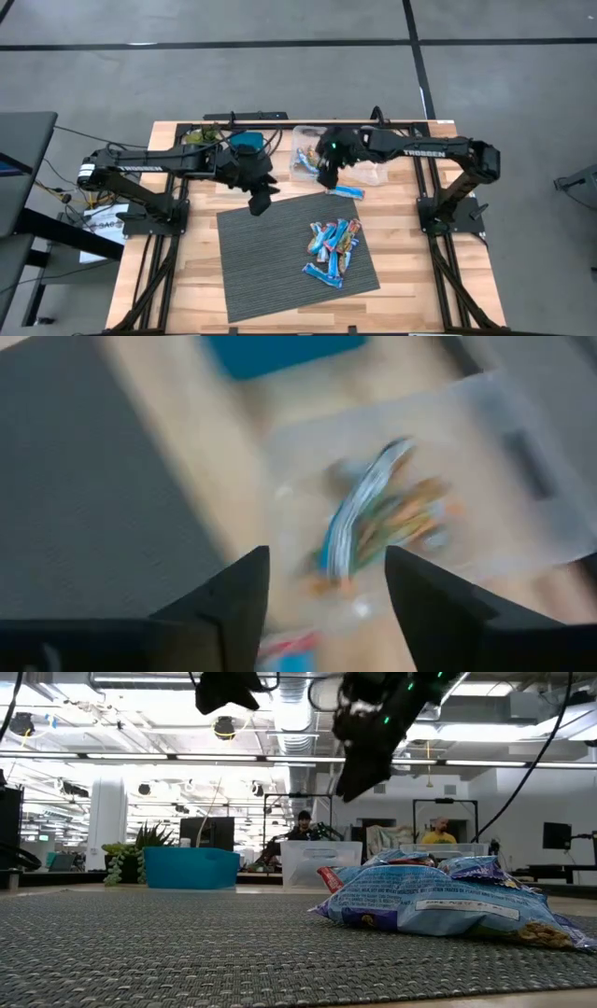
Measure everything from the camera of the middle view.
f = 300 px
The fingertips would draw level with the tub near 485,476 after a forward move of 18 centimetres.
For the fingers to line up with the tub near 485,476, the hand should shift 16 centimetres right.
